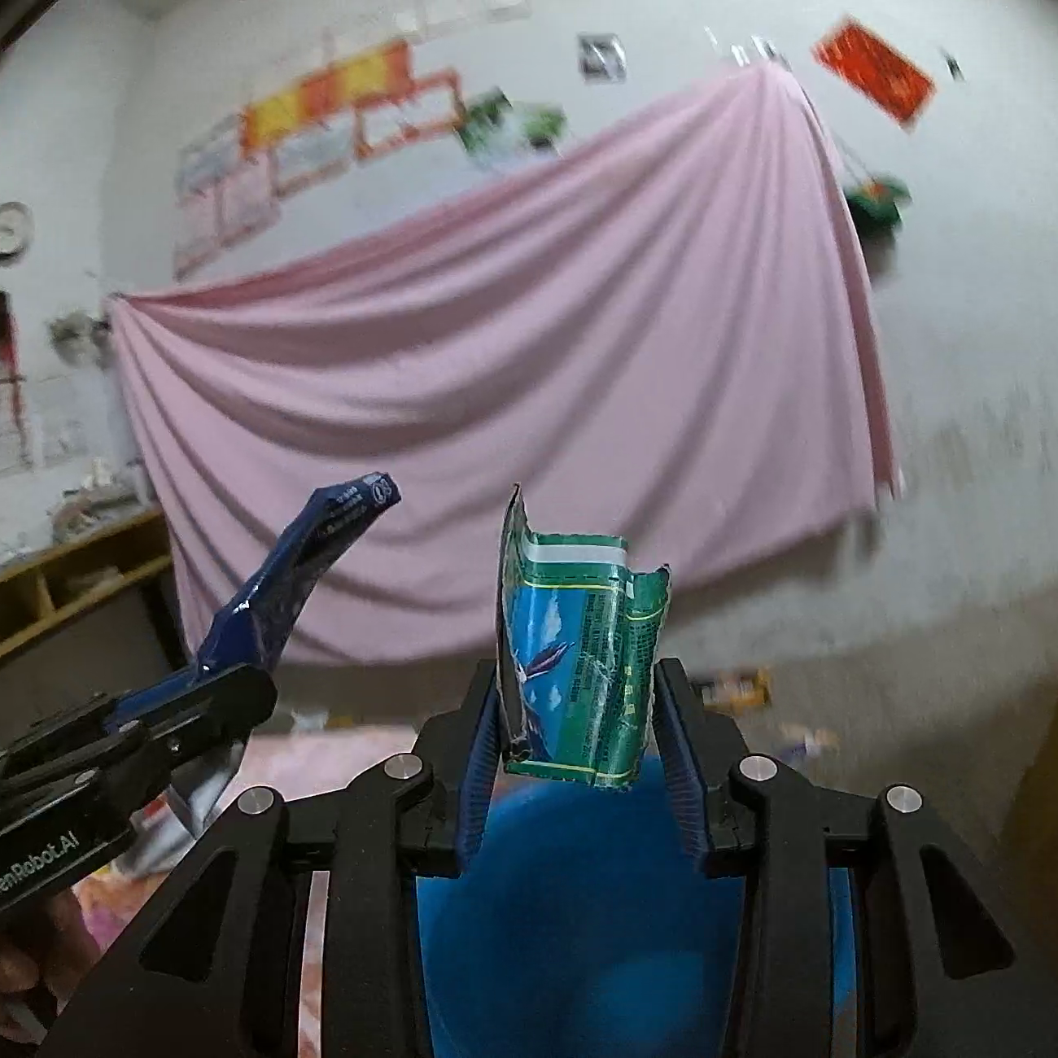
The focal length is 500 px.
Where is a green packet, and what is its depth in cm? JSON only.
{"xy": [580, 622], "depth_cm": 10.7}
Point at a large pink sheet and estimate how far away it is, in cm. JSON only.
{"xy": [635, 328], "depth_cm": 94.2}
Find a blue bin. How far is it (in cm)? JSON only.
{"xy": [580, 938], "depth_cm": 35.3}
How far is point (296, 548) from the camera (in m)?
0.152
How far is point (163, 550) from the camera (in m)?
1.025
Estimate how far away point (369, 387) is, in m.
0.984
